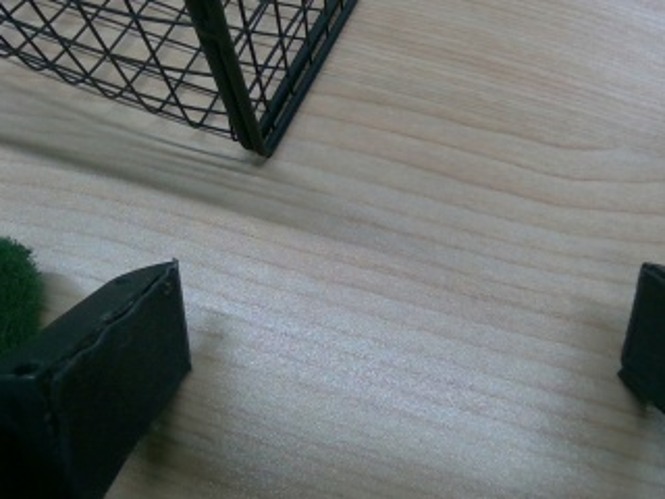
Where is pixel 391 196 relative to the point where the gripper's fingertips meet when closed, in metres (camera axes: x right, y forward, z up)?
(-0.002, 0.001, 0.020)

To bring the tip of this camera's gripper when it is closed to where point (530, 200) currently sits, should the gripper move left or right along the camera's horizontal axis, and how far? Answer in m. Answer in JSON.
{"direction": "right", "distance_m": 0.032}

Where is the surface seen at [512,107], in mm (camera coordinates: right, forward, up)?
(50, 122, 40)

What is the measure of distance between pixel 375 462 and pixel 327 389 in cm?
1.7

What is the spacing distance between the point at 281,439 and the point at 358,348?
0.02 m

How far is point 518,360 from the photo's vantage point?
0.09m

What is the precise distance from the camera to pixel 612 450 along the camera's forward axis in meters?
0.08

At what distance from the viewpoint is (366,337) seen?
98 mm

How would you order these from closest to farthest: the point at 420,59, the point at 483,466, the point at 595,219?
the point at 483,466
the point at 595,219
the point at 420,59

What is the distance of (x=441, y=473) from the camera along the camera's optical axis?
8.5 centimetres

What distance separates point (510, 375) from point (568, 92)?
3.27 inches

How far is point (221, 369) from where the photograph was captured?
97mm

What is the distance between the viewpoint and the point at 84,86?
5.35 inches

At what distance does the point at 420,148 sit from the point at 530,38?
55 mm

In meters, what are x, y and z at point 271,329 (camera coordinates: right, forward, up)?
(-0.013, 0.100, -0.018)

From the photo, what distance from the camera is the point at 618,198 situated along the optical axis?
107 mm

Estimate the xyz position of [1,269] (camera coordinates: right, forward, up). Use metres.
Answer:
(-0.063, 0.091, -0.004)

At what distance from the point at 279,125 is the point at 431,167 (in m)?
0.04

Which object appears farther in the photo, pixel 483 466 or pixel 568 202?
pixel 568 202

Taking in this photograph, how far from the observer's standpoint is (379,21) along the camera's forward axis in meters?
0.14

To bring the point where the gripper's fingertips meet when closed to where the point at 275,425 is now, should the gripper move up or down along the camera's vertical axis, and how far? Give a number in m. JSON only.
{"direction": "down", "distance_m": 0.029}

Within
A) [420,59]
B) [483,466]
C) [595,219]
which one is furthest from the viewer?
[420,59]

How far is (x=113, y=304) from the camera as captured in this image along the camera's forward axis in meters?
0.07

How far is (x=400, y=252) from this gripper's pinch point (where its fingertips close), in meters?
0.008

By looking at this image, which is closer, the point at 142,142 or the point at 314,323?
the point at 314,323

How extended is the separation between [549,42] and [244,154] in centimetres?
9.8

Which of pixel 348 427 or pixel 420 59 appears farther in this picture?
pixel 420 59
